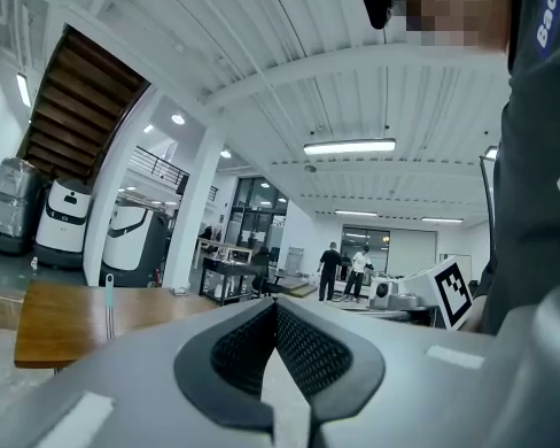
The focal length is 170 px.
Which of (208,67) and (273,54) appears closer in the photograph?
(273,54)

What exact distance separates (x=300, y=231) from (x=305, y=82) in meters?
4.223

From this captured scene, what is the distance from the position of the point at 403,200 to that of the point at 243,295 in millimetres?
4238

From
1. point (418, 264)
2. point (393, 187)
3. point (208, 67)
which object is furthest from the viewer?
point (418, 264)

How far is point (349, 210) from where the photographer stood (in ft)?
15.188

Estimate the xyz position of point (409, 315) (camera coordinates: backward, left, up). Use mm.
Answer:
(-140, -128, -91)

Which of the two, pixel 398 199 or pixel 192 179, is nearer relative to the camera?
pixel 192 179

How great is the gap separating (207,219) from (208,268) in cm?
350.5

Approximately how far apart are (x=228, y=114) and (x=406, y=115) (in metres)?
2.303

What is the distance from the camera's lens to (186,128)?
207.34 inches

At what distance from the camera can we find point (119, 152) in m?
1.365

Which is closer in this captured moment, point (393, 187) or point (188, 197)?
point (188, 197)

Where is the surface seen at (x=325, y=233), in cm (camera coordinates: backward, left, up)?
(-508.9, -135.2, -29.5)

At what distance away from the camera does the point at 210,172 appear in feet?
6.728

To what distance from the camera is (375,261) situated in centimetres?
477.9

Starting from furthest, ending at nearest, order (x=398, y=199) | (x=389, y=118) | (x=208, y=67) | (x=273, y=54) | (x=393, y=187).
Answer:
(x=398, y=199) → (x=393, y=187) → (x=389, y=118) → (x=208, y=67) → (x=273, y=54)

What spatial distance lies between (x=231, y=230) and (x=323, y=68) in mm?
5235

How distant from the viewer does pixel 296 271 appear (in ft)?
17.014

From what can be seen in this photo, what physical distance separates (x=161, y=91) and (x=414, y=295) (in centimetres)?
253.7

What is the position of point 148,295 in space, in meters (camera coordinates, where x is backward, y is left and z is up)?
(-0.826, 0.762, -0.434)

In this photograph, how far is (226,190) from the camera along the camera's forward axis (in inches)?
220.18

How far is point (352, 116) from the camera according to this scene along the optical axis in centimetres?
182.5

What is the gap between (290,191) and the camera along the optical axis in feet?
13.611
